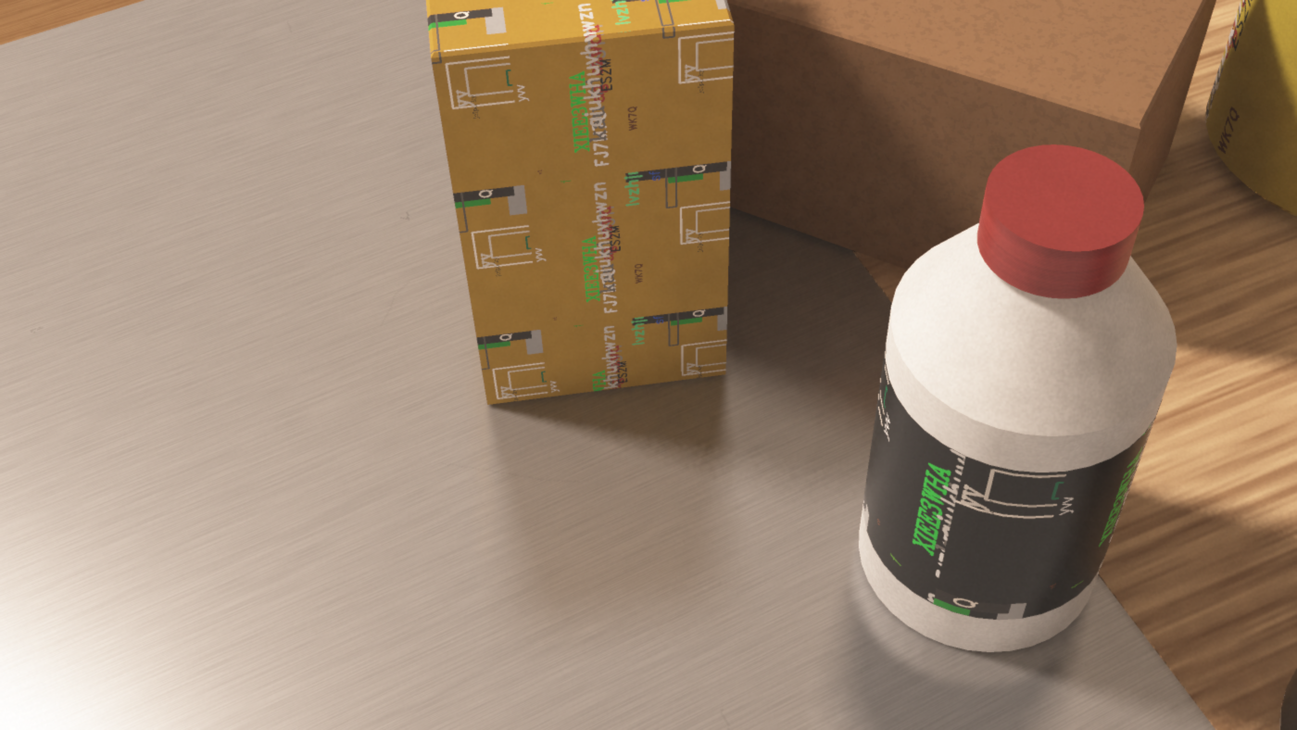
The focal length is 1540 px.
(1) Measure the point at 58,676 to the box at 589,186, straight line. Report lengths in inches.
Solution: 6.9 inches
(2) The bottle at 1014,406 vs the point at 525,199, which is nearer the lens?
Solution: the bottle at 1014,406
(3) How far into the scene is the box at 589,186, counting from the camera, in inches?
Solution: 14.5 inches
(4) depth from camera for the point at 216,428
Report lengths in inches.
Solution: 16.6 inches
